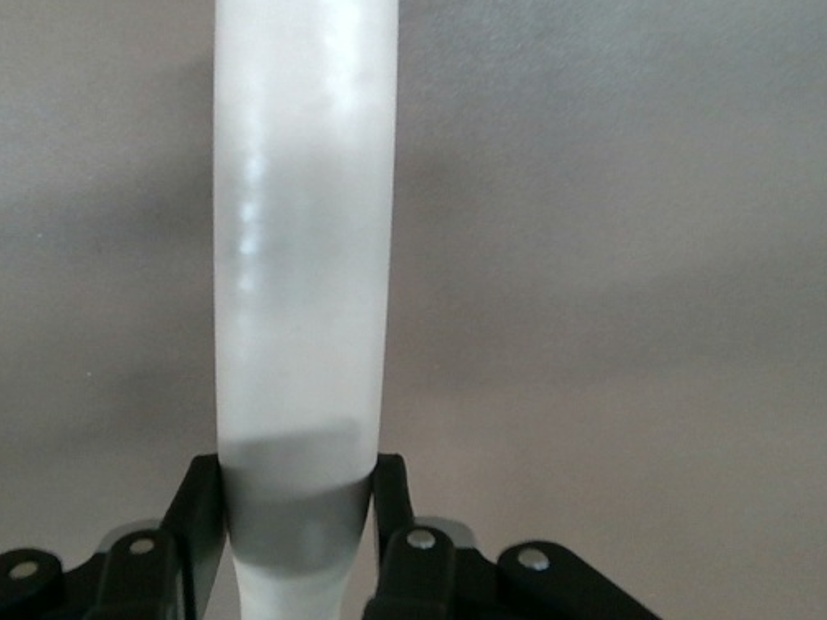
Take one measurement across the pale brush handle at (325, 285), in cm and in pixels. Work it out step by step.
Real span ≈ 3.5 cm
Endpoints: (215, 285), (386, 285)
Span in the image = 386 - 215 = 171 px
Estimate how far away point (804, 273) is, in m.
0.230
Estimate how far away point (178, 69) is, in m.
0.230
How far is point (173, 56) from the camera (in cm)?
22.9
